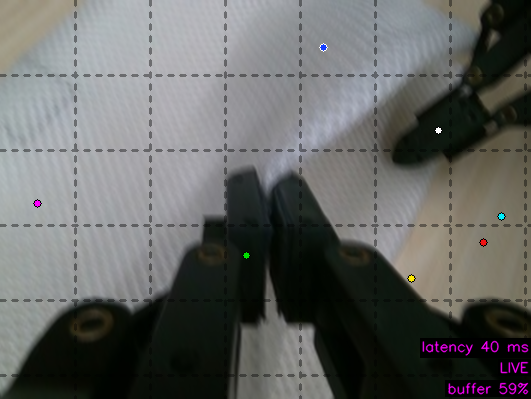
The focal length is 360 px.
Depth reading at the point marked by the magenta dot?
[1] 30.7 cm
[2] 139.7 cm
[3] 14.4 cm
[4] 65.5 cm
[3] 14.4 cm
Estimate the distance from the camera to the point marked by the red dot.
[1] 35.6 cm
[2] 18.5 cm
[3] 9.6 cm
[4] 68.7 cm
[2] 18.5 cm
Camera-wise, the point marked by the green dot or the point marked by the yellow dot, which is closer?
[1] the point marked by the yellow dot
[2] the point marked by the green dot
[2] the point marked by the green dot
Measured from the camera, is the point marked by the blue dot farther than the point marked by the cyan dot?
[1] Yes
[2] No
[2] No
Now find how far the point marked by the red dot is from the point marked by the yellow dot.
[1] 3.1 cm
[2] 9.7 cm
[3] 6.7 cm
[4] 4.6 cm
[4] 4.6 cm
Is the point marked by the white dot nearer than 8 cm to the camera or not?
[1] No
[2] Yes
[1] No
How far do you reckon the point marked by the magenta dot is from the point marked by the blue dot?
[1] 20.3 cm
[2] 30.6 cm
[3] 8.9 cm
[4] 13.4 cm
[4] 13.4 cm
